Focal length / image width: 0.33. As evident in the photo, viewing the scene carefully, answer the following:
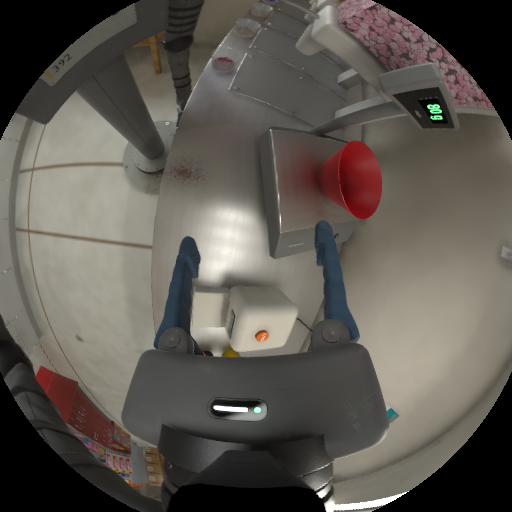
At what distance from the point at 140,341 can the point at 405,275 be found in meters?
2.05

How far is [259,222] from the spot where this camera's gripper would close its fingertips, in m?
0.28

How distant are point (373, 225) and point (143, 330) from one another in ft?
6.20

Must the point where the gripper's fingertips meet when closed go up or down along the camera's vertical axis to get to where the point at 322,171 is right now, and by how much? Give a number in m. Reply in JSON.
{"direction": "up", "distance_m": 0.166}

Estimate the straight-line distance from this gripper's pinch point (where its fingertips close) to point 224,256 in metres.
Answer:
0.28

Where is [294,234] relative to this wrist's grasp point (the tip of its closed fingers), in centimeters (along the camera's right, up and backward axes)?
(9.4, 3.5, -22.2)

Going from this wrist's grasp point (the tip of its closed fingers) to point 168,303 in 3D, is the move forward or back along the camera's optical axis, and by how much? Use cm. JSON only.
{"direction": "back", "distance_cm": 7.9}

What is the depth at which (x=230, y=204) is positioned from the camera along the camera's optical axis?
404 mm

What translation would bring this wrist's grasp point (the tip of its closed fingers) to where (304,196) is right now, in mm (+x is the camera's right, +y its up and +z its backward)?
(109, 116, -175)

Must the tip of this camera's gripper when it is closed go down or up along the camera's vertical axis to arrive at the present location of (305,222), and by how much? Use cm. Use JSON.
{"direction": "up", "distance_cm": 6.0}

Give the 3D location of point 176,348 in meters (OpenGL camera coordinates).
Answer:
(-0.038, -0.044, -0.067)

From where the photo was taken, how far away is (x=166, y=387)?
4.2 cm

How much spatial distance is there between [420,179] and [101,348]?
2.71m

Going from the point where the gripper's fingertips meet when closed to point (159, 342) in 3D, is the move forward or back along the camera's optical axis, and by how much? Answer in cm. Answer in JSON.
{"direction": "back", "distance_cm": 10.7}

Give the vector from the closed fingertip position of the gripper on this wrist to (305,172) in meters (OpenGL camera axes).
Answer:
(0.111, 0.169, -0.158)

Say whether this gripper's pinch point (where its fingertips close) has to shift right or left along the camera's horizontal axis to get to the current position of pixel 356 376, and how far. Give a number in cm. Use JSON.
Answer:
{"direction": "right", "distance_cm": 3.4}

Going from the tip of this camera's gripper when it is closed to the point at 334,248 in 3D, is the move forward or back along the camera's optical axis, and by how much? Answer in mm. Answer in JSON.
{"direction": "back", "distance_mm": 50}

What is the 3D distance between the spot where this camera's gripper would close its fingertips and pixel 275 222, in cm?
22.5

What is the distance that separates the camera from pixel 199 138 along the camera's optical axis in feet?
1.06

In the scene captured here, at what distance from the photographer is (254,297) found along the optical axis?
0.42 m
